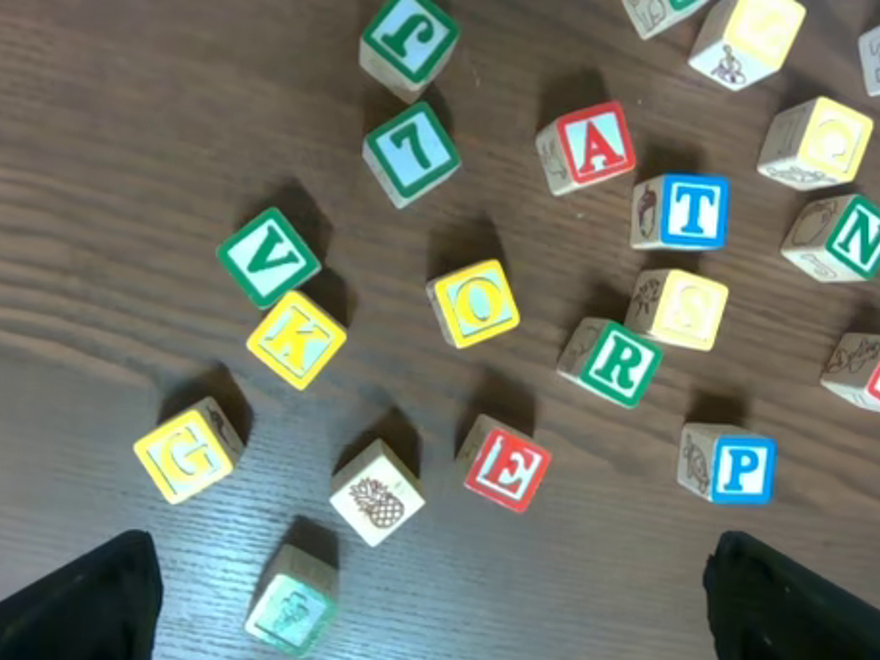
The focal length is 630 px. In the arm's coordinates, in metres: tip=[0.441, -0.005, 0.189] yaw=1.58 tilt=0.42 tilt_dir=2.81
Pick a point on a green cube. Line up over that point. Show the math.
Green cube: pixel (272, 262)
Where the gripper would land: (362, 393)
Offset right in the picture ≈ -0.036 m
Offset up in the picture ≈ 0.057 m
Picture right, in the arm's axes = (cos(yaw), sin(yaw)) = (cos(1.58), sin(1.58)) = (-0.009, 1.000)
Picture up, in the arm's axes = (-sin(yaw), cos(yaw)) = (-1.000, -0.009)
Move = offset right × picture right + offset up × picture up = -0.036 × (-0.009, 1.000) + 0.057 × (-1.000, -0.009) = (-0.057, -0.037) m
Goal = tip + move = (0.441, -0.005) + (-0.057, -0.037) = (0.384, -0.042) m
Distance to move = √((-0.057)² + (-0.037)²) = 0.068 m
Lined up before moving (within 0.02 m)? 0.068 ≥ 0.02, so no
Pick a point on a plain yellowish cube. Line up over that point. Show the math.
Plain yellowish cube: pixel (189, 453)
Where the gripper would land: (362, 393)
Offset right in the picture ≈ -0.070 m
Offset up in the picture ≈ -0.019 m
Picture right, in the arm's axes = (cos(yaw), sin(yaw)) = (cos(1.58), sin(1.58)) = (-0.009, 1.000)
Picture up, in the arm's axes = (-sin(yaw), cos(yaw)) = (-1.000, -0.009)
Move = offset right × picture right + offset up × picture up = -0.070 × (-0.009, 1.000) + (-0.019) × (-1.000, -0.009) = (0.020, -0.070) m
Goal = tip + move = (0.441, -0.005) + (0.020, -0.070) = (0.461, -0.075) m
Distance to move = √(0.020² + (-0.070)²) = 0.073 m
Lined up before moving (within 0.02 m)? 0.073 ≥ 0.02, so no
